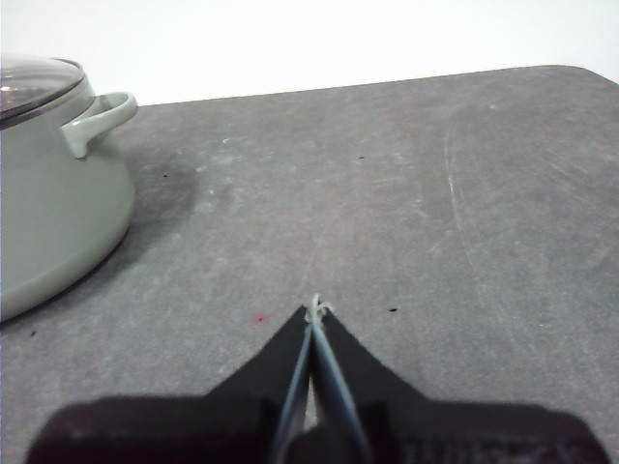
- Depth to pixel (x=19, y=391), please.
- 26 centimetres.
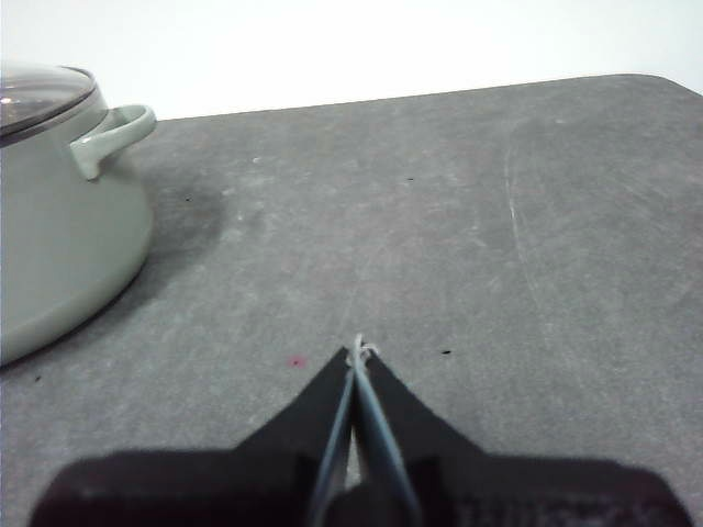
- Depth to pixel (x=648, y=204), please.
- 40 centimetres.
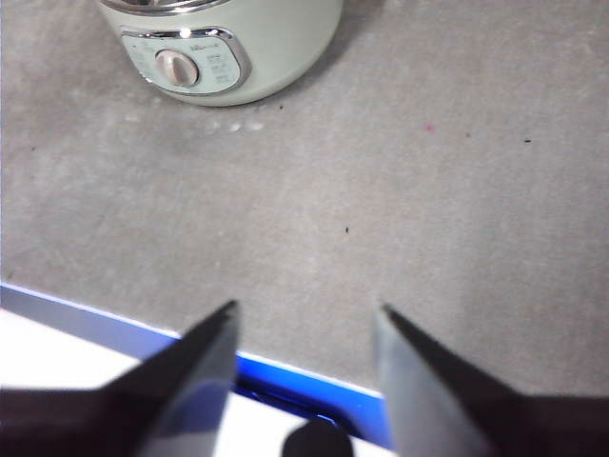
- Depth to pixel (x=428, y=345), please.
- 10 centimetres.
